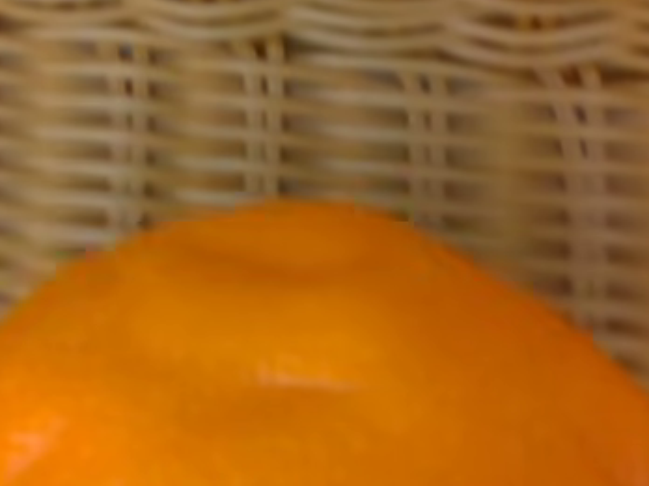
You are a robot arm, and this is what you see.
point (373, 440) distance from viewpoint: 8.3 cm
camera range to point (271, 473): 8.0 cm
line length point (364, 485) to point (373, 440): 0.3 cm
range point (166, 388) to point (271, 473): 1.1 cm
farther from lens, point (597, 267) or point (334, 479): point (597, 267)
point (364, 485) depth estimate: 8.1 cm
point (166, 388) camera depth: 8.5 cm
